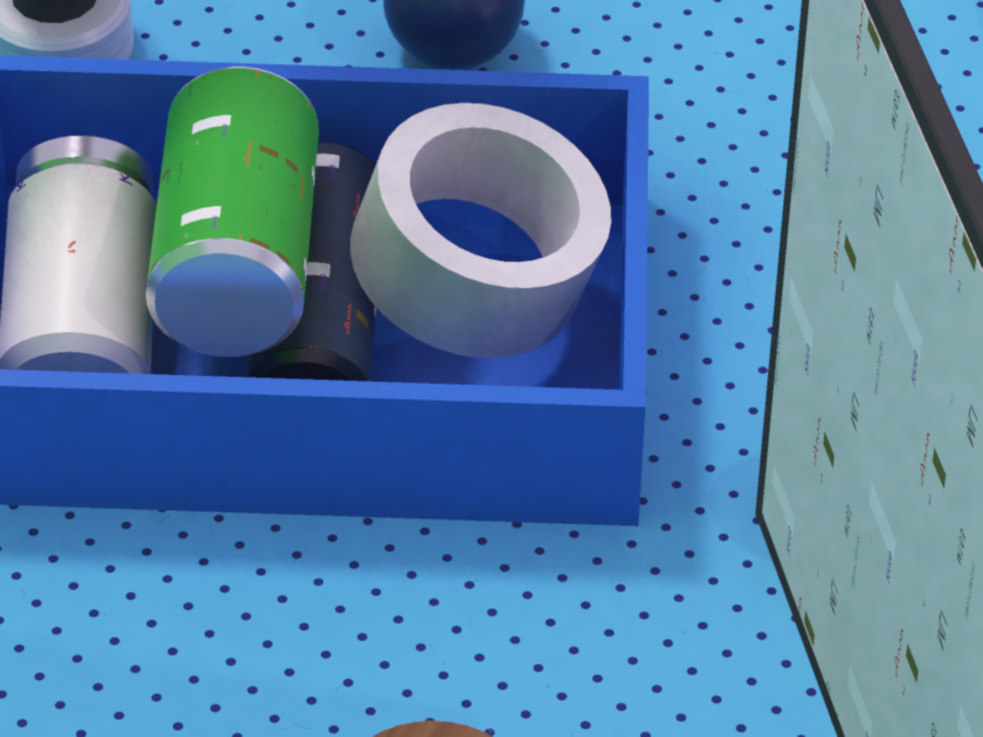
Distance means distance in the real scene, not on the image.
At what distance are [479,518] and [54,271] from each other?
8.23 inches

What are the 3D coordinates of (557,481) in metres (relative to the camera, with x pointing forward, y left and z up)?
(1.724, -0.028, -0.047)

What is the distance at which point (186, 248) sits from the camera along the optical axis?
1.692 meters

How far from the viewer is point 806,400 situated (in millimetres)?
1439

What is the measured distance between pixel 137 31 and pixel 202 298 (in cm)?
28.2

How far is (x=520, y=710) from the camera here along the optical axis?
5.493 feet

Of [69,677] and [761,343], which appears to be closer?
[69,677]

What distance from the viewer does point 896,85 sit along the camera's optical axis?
1.262 metres

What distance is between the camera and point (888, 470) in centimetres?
134.5

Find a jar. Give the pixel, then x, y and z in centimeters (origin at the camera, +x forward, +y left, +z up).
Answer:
(79, 259), at (174.5, 17.5, 4.6)

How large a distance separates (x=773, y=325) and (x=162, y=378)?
1.071 ft

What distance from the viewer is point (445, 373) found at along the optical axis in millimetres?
1798

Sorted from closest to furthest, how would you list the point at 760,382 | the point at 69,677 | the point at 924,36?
the point at 69,677 → the point at 760,382 → the point at 924,36

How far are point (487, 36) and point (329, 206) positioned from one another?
0.494ft

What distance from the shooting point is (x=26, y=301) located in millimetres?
1740

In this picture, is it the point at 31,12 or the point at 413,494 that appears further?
the point at 31,12

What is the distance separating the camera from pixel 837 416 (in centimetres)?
140.0

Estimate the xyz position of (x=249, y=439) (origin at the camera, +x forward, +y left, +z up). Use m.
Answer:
(1.711, 0.101, -0.030)
